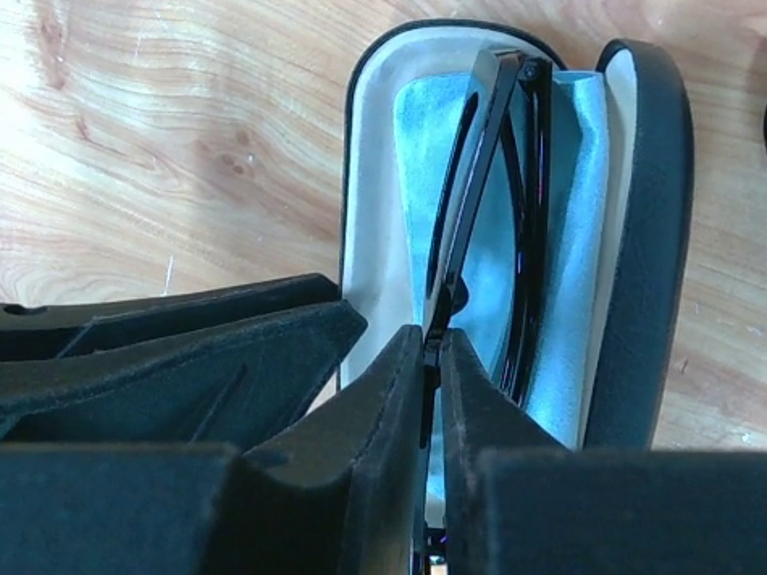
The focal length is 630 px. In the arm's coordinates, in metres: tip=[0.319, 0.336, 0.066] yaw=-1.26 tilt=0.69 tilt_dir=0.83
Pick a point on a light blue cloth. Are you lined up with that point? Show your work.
Light blue cloth: pixel (428, 104)
Going straight down, the gripper lands at: (462, 316)
Offset right in the picture ≈ -0.013 m
Offset up in the picture ≈ 0.055 m
Picture right, in the arm's axes = (cos(yaw), sin(yaw)) = (cos(-1.26), sin(-1.26)) = (0.306, -0.952)
Picture up, in the arm's axes = (-sin(yaw), cos(yaw)) = (0.952, 0.306)
Move = offset right × picture right + offset up × picture up = -0.013 × (0.306, -0.952) + 0.055 × (0.952, 0.306) = (0.048, 0.029) m
New position = tip + move = (0.319, 0.336) + (0.048, 0.029) = (0.367, 0.365) m
Length of the move = √(0.048² + 0.029²) = 0.056 m
Lined up (within 0.02 m)? 0.056 ≥ 0.02, so no
